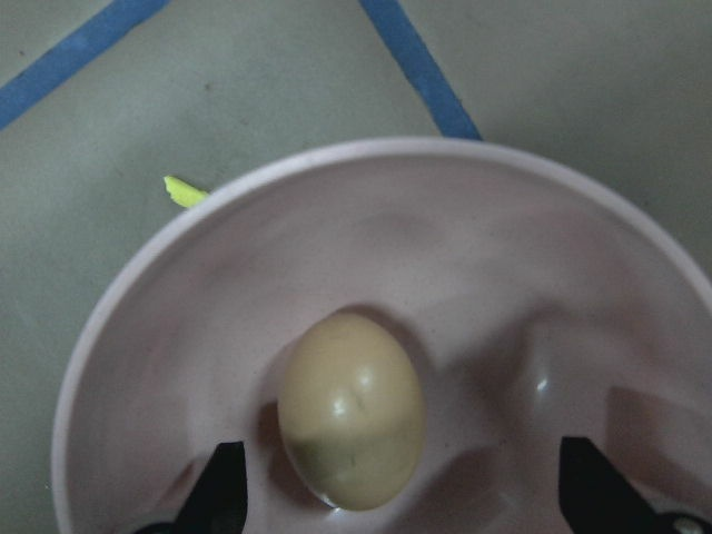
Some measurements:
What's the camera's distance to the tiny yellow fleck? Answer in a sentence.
The camera is separated from the tiny yellow fleck by 16 cm.
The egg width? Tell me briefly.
The width across the egg works out to 4 cm.
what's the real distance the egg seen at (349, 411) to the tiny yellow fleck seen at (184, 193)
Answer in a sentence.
The actual distance between the egg and the tiny yellow fleck is close to 9 cm.
